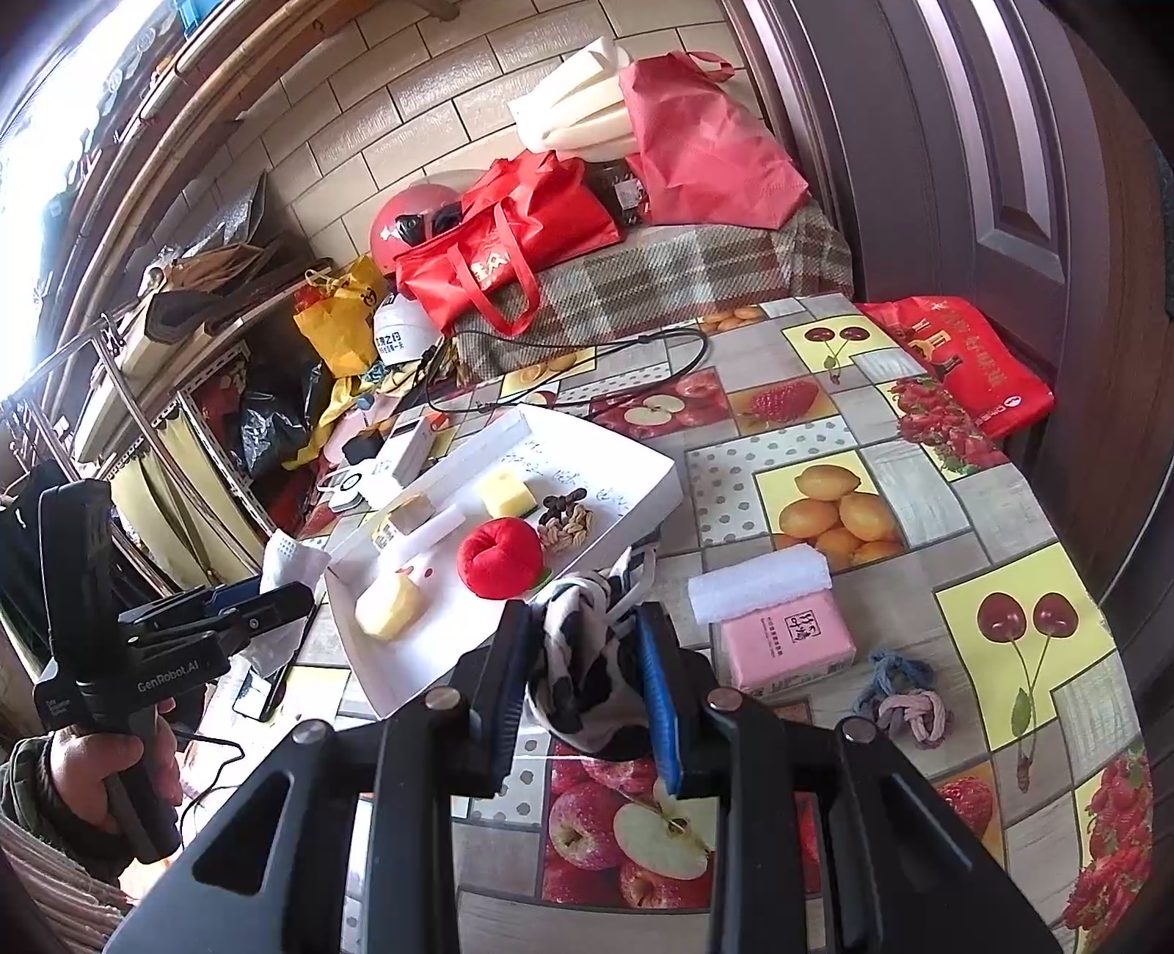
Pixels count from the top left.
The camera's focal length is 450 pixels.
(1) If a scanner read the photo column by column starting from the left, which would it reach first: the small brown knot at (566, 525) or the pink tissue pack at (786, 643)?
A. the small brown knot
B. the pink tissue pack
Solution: A
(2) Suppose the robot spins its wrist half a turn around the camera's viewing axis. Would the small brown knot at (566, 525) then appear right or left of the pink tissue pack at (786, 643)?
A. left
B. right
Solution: B
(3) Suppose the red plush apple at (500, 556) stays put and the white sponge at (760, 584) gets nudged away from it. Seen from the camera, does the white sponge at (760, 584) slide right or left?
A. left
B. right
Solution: B
